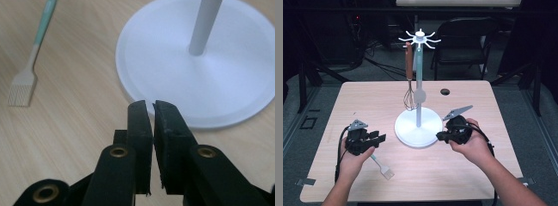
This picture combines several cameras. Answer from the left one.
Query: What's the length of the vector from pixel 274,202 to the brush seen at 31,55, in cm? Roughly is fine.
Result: 32 centimetres
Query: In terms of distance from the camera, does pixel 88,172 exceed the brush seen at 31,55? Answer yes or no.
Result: no
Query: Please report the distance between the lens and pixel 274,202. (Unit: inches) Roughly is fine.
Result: 2 inches
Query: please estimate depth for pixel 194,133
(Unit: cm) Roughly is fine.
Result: 25 centimetres
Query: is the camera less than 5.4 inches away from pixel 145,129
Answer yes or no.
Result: yes
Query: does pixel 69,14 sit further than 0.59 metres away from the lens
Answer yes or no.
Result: no
